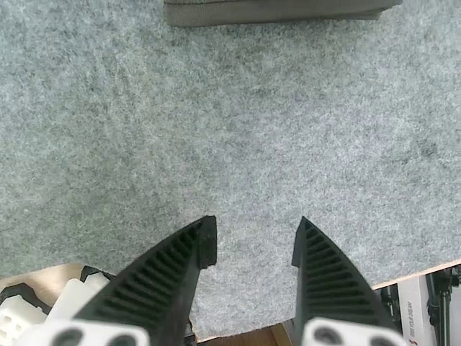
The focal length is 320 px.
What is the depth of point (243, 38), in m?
0.204
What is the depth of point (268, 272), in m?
0.245
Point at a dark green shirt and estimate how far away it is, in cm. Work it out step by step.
Location: (273, 11)
Edge pixels: (165, 13), (380, 13)
Size in the image = 380 - 165 = 215 px
True size: about 12.9 cm
Distance from the camera = focal length * true size / size in the image = 320 * 12.9 / 215 = 19.2 cm
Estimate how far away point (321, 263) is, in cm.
10.3
